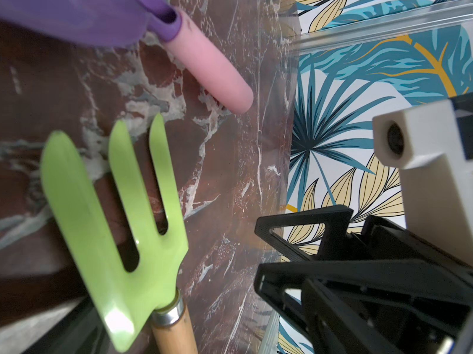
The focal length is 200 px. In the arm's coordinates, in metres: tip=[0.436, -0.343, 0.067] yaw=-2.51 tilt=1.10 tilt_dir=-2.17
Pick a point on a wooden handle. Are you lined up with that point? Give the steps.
Wooden handle: at (173, 337)
Where the gripper would land if lowered straight down: (163, 270)
Offset right in the picture: about 0.003 m
Offset up in the picture: about -0.040 m
Picture right, in the arm's axes = (cos(yaw), sin(yaw)) = (cos(-2.51), sin(-2.51)) = (-0.807, -0.590)
Picture up, in the arm's axes = (-sin(yaw), cos(yaw)) = (0.590, -0.807)
Move = offset right * picture right + offset up * picture up = 0.003 * (-0.807, -0.590) + (-0.040) * (0.590, -0.807) = (-0.026, 0.031) m
Goal = tip + move = (0.436, -0.343) + (-0.026, 0.031) = (0.410, -0.312) m
Length of the move = sqrt((-0.026)^2 + 0.031^2) = 0.040 m
Lined up (within 0.02 m)? 0.040 >= 0.02, so no
